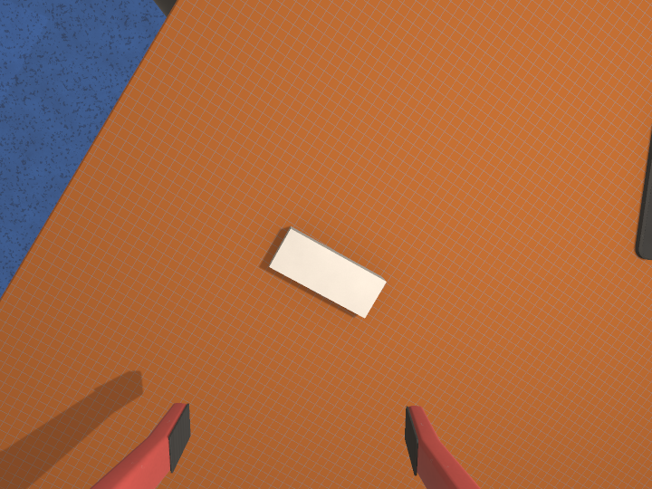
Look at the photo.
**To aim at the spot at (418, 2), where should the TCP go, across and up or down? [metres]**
Right by 0.085 m, then up by 0.214 m

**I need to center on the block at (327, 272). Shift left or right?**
Right

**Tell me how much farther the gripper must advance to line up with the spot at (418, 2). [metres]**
Roughly 0.271 m

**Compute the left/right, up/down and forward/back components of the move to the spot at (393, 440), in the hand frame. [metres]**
Right by 0.072 m, then down by 0.173 m, then forward by 0.254 m

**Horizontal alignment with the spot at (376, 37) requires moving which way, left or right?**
Right

